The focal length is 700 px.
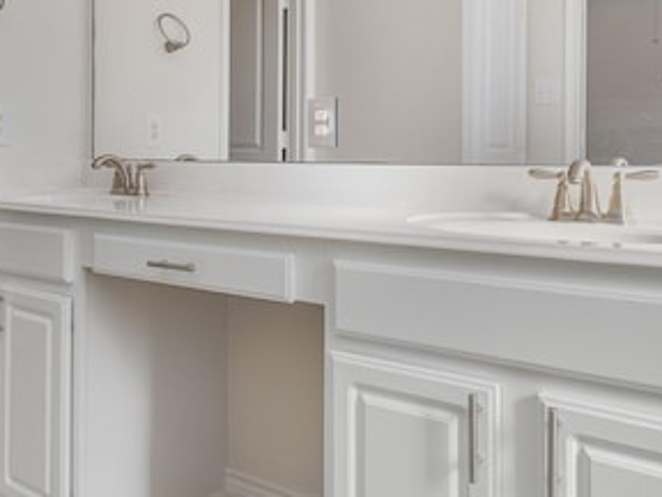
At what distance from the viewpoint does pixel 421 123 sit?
1652mm

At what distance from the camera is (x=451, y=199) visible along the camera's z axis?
1600 mm

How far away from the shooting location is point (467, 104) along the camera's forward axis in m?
1.58

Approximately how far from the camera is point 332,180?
1.79 m

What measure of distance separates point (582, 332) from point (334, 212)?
0.63m

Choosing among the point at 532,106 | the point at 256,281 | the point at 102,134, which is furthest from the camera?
the point at 102,134

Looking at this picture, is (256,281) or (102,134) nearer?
(256,281)

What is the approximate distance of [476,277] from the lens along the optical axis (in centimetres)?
106

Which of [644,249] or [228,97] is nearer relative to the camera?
[644,249]

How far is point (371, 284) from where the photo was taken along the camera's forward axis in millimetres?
1153

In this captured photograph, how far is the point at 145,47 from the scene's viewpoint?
7.07 ft

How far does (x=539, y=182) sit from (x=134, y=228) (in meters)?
0.86

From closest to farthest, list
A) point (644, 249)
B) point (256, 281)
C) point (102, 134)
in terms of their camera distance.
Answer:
point (644, 249), point (256, 281), point (102, 134)

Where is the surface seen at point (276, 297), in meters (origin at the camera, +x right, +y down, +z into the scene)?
(-0.10, 0.08, 1.27)

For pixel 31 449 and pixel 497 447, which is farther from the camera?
pixel 31 449

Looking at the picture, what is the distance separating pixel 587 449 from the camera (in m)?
1.02

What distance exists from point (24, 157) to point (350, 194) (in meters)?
1.08

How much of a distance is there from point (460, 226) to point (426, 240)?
0.94 ft

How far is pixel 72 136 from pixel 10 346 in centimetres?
83

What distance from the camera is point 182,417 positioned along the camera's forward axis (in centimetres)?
191

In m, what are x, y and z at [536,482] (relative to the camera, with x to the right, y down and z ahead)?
(0.28, 0.32, 1.06)

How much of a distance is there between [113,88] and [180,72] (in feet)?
0.99

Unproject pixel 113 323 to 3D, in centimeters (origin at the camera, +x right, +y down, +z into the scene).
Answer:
(-51, 17, 165)
